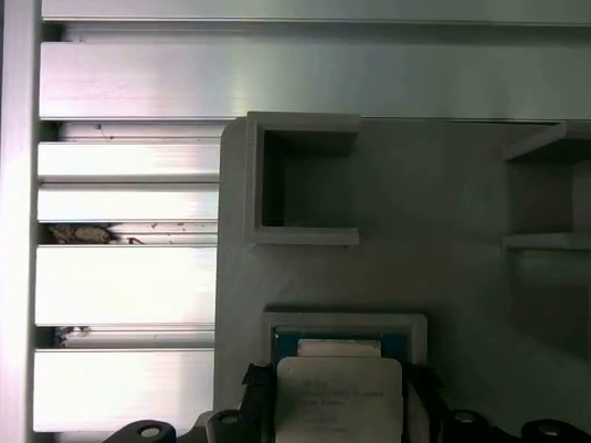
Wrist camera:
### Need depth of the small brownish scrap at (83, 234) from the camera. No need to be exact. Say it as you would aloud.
eighteen centimetres

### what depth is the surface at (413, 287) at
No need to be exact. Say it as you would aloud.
sixteen centimetres

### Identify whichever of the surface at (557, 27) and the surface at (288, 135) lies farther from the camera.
the surface at (557, 27)

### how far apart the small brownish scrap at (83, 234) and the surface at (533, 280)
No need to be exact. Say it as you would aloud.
eighteen centimetres

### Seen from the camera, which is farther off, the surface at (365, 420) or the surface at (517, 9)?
the surface at (517, 9)

